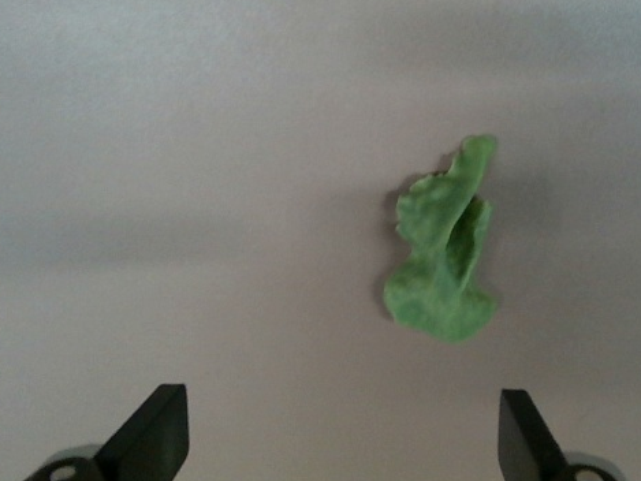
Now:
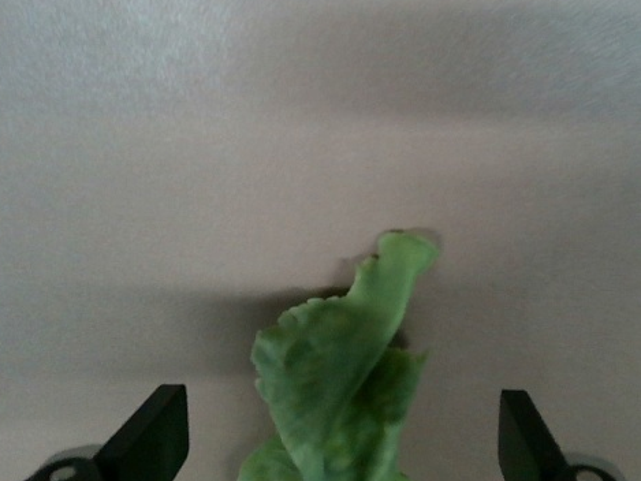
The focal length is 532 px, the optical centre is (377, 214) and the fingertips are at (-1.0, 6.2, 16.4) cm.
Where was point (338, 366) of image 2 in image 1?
[448, 208]
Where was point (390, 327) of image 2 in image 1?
[473, 188]
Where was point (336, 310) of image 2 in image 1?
[444, 180]
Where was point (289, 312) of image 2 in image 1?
[416, 183]
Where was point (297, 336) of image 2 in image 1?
[424, 195]
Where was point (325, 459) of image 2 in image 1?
[445, 256]
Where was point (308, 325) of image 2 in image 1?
[429, 189]
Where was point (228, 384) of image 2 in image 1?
[376, 234]
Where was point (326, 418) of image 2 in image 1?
[443, 235]
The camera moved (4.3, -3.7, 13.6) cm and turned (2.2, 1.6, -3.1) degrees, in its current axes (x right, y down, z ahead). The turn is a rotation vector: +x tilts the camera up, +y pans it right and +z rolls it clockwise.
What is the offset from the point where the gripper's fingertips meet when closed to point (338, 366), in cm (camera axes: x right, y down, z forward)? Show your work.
Same point in image 1: (448, 208)
Lens distortion: small
With the camera's turn undone = (448, 208) rotated by (-2.2, -1.6, 3.1) degrees = (433, 232)
Parallax in y = 232 - 366 = -134 px
Pixels from centre = 232 - 214 = 18 px
Depth = (focal length * move down - pixels from centre * move ahead) / parallax = (532 * (-3.7) - 18 * 13.6) / (-134) = (-1968.4 - 244.8) / (-134) = -2213.2 / (-134) = 16.5 cm
Right of the camera = (x - centre x) * depth / focal length = (338 - 377) * 16.5 / 532 = -1.2 cm
Down from the camera = (y - centre y) * depth / focal length = (366 - 214) * 16.5 / 532 = 4.7 cm
From the fingertips = (right, down, depth) - fingertips = (-1.2, 4.7, 16.5) - (-1.0, 6.2, 16.4) = (-0.2, -1.5, 0.1) cm
Between the fingers? maybe
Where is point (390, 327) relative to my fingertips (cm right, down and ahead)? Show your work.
Same point in image 1: (473, 188)
Lens distortion: small
With the camera's turn undone = (473, 188) rotated by (-2.2, -1.6, 3.1) degrees = (458, 213)
Parallax in y = 213 - 327 = -114 px
Pixels from centre = 213 - 214 = -1 px
Depth = (focal length * move down - pixels from centre * move ahead) / parallax = (532 * (-3.7) - (-1) * 13.6) / (-114) = (-1968.4 - (-13.6)) / (-114) = -1954.8 / (-114) = 17.1 cm
Right of the camera = (x - centre x) * depth / focal length = (390 - 377) * 17.1 / 532 = 0.4 cm
Down from the camera = (y - centre y) * depth / focal length = (327 - 214) * 17.1 / 532 = 3.6 cm
From the fingertips = (right, down, depth) - fingertips = (0.4, 3.6, 17.1) - (-1.0, 6.2, 16.4) = (1.4, -2.6, 0.7) cm
Between the fingers? no
